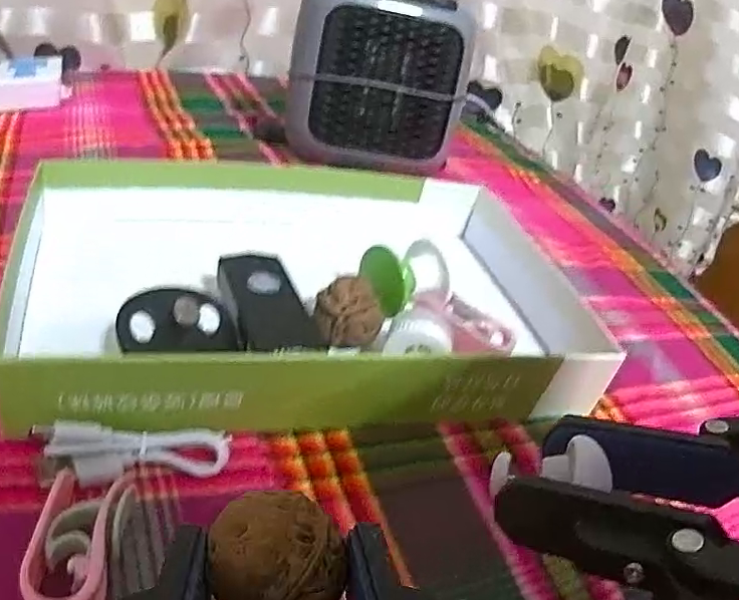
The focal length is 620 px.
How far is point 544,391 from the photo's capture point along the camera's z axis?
24.0 centimetres

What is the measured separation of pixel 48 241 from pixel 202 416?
140 mm

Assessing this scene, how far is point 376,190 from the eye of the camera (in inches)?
13.01

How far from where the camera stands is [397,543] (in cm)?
18.3

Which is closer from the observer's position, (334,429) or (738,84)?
(334,429)

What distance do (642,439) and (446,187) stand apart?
222 millimetres

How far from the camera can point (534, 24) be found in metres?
0.677

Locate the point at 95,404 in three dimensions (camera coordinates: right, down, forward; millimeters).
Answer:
(-82, 31, 172)

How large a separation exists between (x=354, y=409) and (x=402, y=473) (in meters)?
0.028

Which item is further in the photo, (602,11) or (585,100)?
(585,100)

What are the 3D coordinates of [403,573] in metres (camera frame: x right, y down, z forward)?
(0.012, 0.082, 0.174)

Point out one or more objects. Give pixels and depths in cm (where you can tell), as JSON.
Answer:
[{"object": "grey heater", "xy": [378, 73], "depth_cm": 38.3}, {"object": "brown walnut", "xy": [274, 575], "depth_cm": 9.7}, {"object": "pink clip", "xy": [66, 567], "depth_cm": 13.6}, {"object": "green-walled box", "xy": [277, 394], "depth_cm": 19.5}, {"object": "white cable", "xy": [137, 455]}]

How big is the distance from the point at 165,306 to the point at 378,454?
0.092 meters

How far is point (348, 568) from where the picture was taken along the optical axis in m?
0.106

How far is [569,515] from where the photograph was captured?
0.418 ft

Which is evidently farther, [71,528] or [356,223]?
[356,223]

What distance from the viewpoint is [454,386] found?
220mm

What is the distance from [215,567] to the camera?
0.325 ft
